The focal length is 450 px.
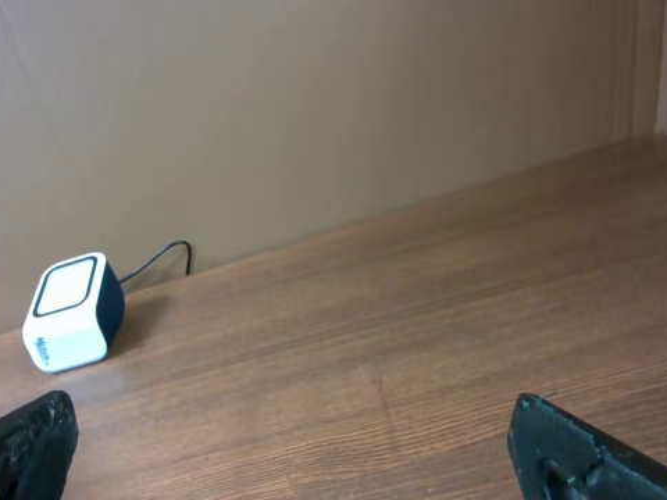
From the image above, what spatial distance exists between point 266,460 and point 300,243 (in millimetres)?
350

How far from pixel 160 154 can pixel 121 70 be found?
0.355ft

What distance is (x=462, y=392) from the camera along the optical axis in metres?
0.332

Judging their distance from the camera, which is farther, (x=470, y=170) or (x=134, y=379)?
(x=470, y=170)

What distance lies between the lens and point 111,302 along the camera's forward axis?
0.519 metres

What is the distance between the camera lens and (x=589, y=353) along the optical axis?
337mm

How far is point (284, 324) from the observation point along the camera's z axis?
46.3 centimetres

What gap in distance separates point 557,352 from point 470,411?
0.085m

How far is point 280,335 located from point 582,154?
49.5 cm

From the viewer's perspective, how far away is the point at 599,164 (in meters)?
0.611

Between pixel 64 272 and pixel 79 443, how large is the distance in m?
0.229

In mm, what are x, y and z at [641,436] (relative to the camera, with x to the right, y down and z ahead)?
(176, 108, 274)

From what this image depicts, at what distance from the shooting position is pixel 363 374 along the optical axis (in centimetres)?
37.2

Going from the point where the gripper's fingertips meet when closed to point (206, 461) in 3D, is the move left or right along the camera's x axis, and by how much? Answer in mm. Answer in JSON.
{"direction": "left", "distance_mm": 86}

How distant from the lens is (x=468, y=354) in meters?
0.363

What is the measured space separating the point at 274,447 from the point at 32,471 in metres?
0.270

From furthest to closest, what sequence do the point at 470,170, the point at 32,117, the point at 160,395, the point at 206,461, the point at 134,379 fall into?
the point at 470,170, the point at 32,117, the point at 134,379, the point at 160,395, the point at 206,461

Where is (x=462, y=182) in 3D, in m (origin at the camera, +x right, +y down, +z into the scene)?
(0.178, -0.095, 0.650)

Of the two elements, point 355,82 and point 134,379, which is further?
point 355,82

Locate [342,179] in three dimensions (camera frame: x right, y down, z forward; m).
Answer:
(0.011, -0.096, 0.619)

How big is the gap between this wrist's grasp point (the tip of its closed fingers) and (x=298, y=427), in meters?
0.263

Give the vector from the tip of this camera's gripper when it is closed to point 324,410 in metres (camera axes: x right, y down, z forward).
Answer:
(0.001, 0.088, 0.251)

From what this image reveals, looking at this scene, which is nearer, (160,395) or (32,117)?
(160,395)

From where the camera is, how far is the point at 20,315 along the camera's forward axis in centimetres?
62.5

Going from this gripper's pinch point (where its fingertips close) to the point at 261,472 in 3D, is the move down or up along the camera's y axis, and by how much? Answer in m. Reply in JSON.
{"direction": "down", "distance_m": 0.120}

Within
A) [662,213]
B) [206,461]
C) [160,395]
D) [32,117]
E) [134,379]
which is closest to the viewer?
[206,461]

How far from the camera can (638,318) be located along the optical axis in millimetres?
357
